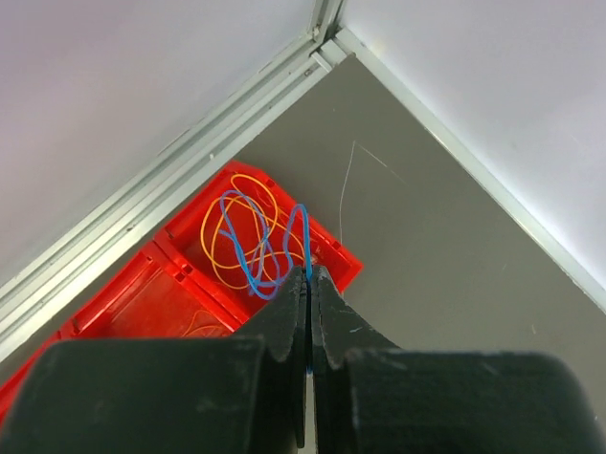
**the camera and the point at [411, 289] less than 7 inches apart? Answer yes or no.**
no

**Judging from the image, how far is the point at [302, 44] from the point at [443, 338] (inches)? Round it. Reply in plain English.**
Around 17 inches, point to point.

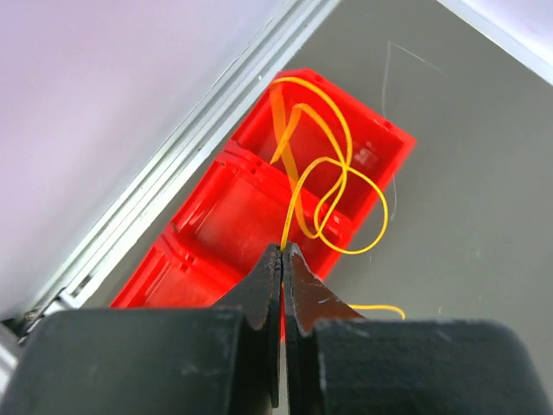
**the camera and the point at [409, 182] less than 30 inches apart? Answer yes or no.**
yes

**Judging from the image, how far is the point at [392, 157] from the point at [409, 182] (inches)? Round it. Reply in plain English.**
Around 3 inches, point to point.

